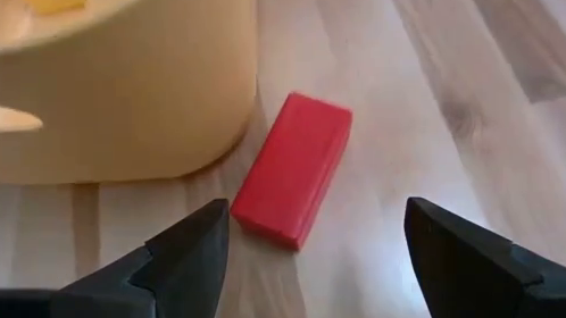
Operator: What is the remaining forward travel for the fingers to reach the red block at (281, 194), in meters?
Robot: Around 0.036 meters to go.
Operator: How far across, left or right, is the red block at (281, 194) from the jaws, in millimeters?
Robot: About 10 millimeters to the left, I think.
